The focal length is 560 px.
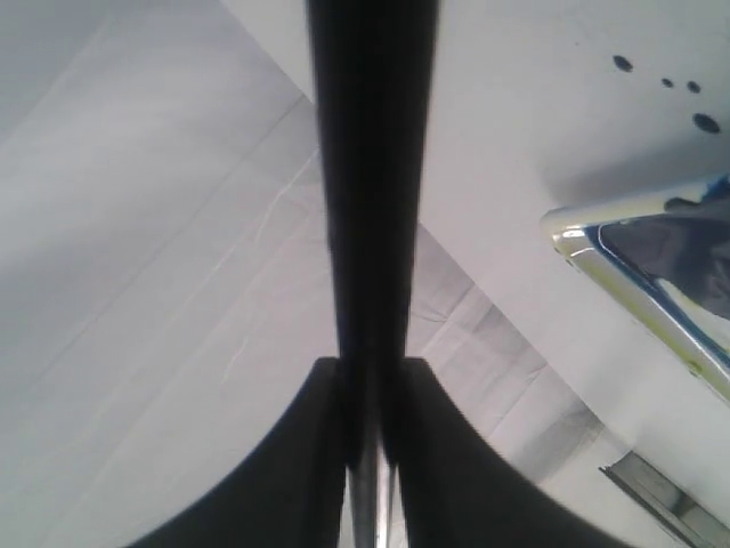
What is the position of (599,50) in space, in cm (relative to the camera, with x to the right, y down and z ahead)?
(5.6, -4.7, 13.5)

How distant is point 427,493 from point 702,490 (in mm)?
830

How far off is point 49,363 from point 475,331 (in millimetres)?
543

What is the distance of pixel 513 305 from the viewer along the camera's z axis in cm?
59.1

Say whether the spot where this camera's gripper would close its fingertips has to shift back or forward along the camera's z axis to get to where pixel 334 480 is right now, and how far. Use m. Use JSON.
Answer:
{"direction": "back", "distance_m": 0.026}

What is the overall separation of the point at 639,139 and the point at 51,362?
0.56 m

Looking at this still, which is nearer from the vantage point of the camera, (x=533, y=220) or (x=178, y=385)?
(x=533, y=220)

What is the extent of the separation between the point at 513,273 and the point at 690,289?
0.25 meters

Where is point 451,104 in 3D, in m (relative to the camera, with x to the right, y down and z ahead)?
(0.038, -0.062, 0.243)

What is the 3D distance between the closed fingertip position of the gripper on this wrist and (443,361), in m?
0.72

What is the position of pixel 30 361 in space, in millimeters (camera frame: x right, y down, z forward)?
(-314, 106, 534)

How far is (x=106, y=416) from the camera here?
59.2 centimetres

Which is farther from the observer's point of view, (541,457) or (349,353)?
(541,457)

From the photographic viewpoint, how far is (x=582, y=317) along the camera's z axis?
395mm

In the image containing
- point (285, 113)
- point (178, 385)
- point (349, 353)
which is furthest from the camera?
point (178, 385)

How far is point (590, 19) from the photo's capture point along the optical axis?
128 mm

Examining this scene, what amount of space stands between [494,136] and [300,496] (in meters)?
0.19

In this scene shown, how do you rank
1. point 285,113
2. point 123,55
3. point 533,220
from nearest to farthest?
point 533,220
point 123,55
point 285,113

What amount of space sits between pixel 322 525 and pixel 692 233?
14.5cm

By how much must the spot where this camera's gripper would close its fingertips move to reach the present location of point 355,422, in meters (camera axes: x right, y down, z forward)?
(-0.003, 0.001, -0.013)

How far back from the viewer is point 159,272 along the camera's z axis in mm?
560

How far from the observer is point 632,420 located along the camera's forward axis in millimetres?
656

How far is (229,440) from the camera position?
2.235 feet

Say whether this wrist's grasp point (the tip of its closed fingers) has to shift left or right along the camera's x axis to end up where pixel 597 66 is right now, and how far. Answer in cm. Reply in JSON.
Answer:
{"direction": "right", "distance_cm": 5.6}

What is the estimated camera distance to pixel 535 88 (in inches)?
6.81

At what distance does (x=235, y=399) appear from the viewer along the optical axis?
662 mm

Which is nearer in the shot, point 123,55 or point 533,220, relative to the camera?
point 533,220
